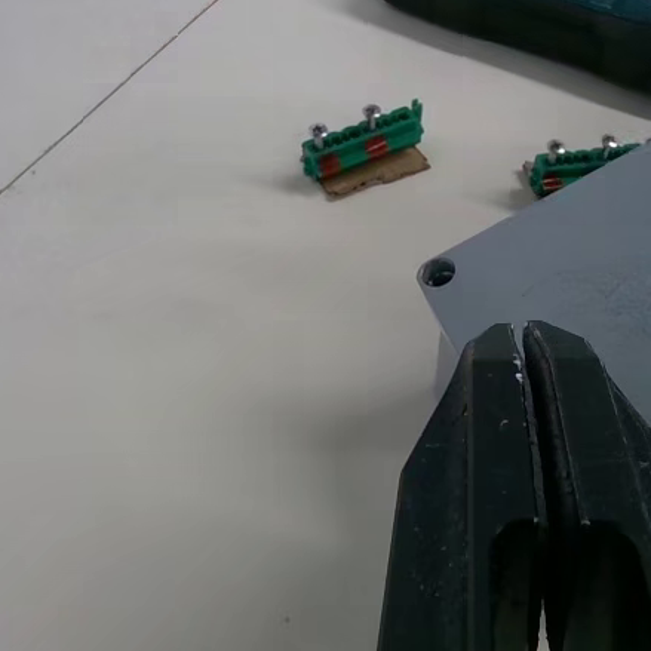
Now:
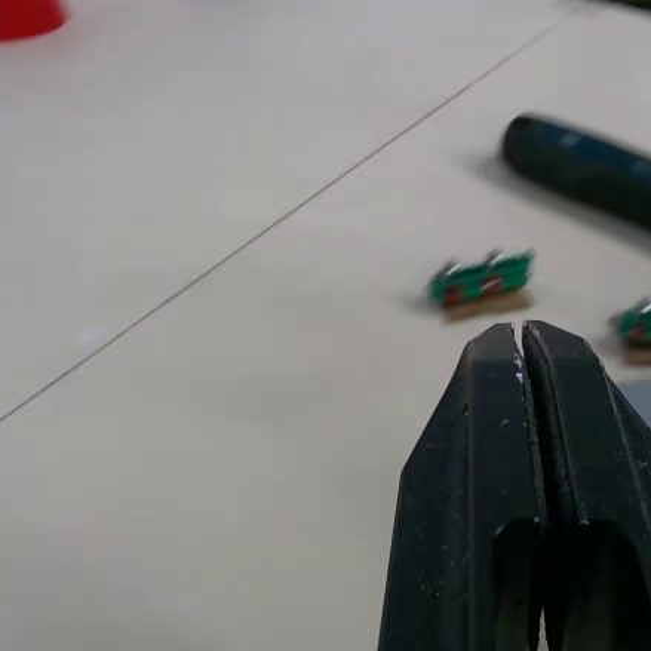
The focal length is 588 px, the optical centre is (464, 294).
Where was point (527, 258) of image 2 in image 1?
[414, 113]
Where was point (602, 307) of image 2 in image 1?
[508, 158]
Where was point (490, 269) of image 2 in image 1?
[370, 131]
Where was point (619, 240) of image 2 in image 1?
[522, 76]
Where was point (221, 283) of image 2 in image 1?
[28, 193]
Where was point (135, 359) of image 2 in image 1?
out of view
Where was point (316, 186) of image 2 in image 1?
[141, 49]
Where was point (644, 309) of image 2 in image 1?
[554, 155]
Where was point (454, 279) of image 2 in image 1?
[328, 148]
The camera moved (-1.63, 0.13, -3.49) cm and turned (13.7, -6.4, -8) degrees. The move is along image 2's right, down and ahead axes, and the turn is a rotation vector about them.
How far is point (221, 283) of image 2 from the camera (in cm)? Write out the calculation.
Match in image 1: (28, 193)
Lens distortion: too large to triangulate
Depth by eye ≈ 23.9 cm
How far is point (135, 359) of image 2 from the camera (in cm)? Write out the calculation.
Match in image 1: out of view, so can't triangulate
Depth by eye ≈ 20.6 cm
